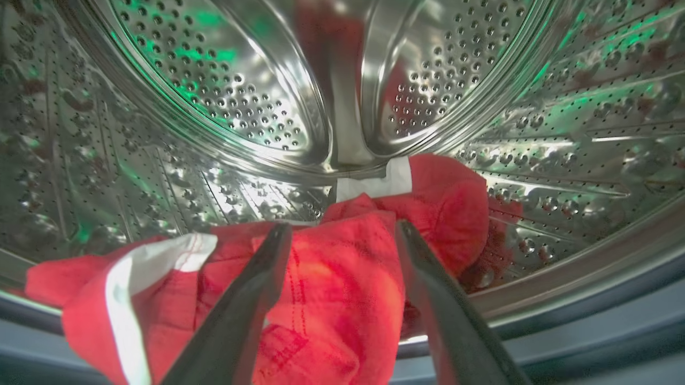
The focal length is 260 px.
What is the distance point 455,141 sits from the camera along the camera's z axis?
347 mm

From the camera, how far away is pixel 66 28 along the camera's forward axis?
0.812 ft

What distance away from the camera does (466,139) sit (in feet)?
1.112

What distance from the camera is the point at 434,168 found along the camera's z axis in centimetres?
31.2

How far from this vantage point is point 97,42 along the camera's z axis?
0.263 meters

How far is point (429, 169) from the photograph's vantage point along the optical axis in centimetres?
31.9

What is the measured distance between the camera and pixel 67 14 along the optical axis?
0.246 meters

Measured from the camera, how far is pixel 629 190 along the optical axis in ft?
0.648

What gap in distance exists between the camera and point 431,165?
0.320 m

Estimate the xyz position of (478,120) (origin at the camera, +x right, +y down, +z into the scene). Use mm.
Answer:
(172, -110, 329)
